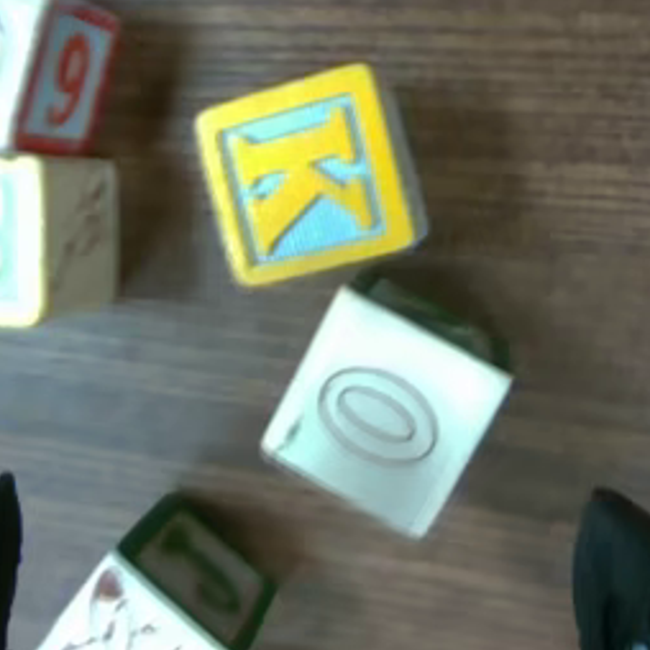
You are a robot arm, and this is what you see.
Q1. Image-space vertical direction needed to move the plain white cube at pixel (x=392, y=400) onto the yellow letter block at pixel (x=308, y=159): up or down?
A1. Up.

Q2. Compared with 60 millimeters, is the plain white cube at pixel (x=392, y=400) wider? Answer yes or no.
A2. No.

